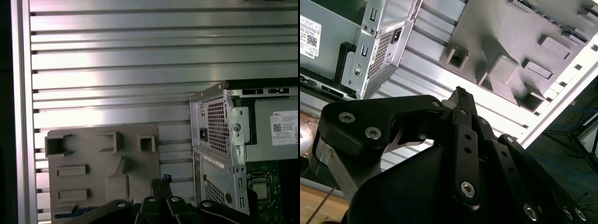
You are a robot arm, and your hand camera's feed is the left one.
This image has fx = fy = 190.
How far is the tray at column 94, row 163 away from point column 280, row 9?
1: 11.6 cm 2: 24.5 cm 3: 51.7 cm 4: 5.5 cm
3: 51.7 cm
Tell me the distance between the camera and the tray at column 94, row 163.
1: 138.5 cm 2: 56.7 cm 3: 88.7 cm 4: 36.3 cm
4: 36.3 cm
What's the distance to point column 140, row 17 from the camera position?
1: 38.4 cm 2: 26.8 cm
1: 38.4 cm
